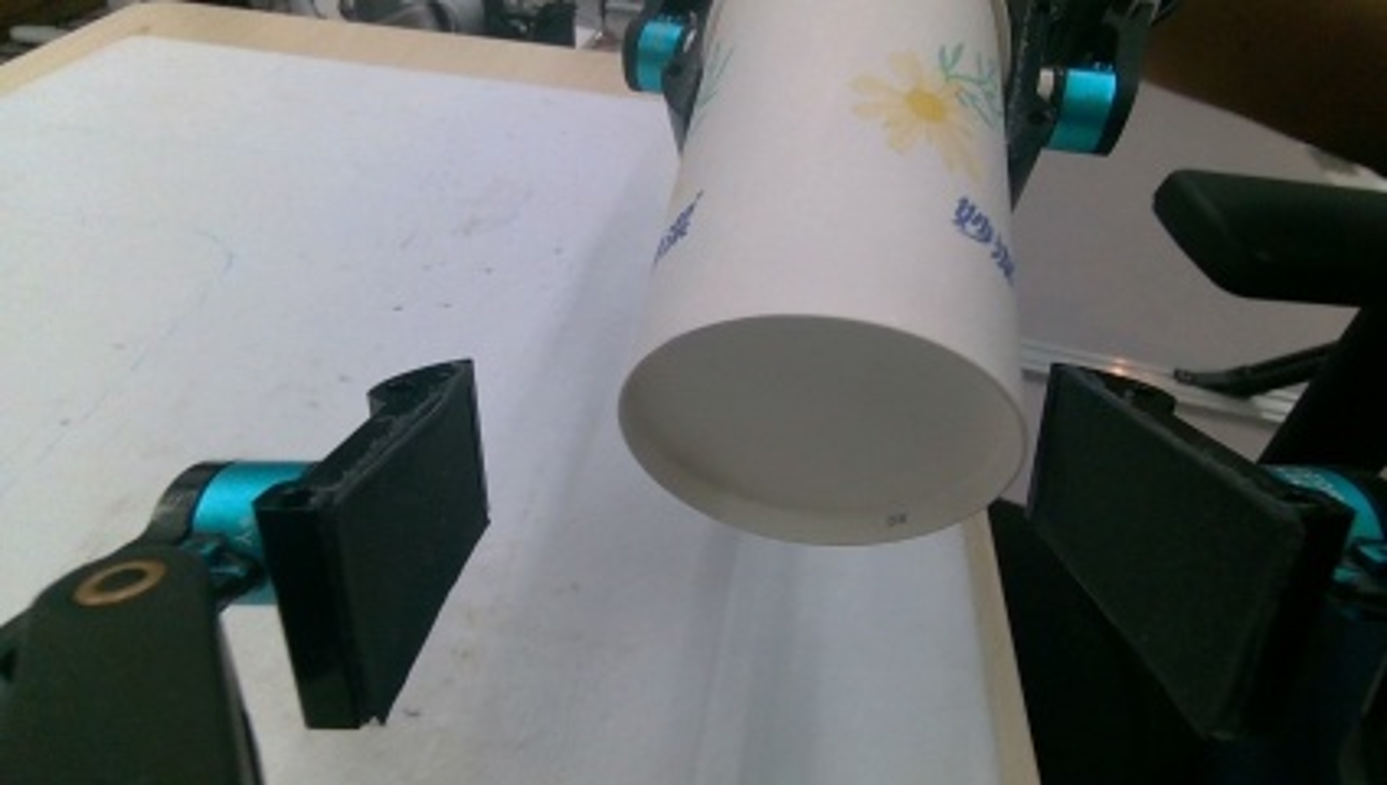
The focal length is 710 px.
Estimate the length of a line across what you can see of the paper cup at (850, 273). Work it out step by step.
Actual span ≈ 4.6 cm
Edge pixels: (652, 273), (1012, 273)
Span in the image = 1012 - 652 = 360 px
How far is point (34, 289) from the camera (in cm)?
28.4
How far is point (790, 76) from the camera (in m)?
0.10
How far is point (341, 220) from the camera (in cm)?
33.3
